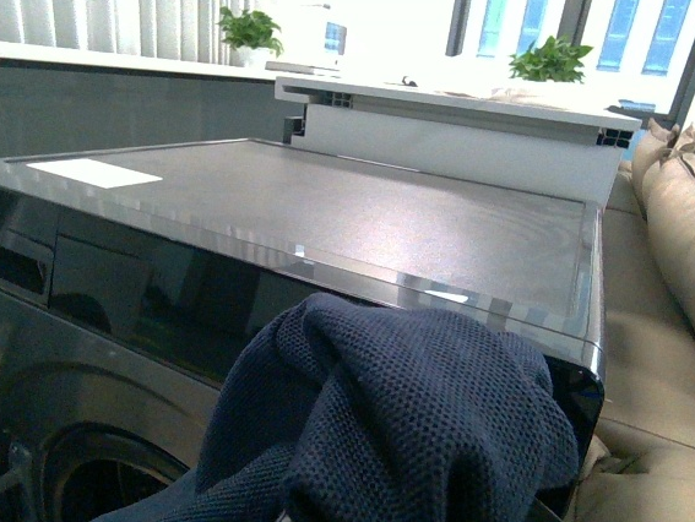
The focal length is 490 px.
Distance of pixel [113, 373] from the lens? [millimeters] ~399 millimetres
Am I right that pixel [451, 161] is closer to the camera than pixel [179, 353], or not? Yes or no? no
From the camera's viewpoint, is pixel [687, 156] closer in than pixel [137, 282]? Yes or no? no
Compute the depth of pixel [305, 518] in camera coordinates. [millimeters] ~57 millimetres
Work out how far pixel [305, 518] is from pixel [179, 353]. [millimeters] ~327 millimetres
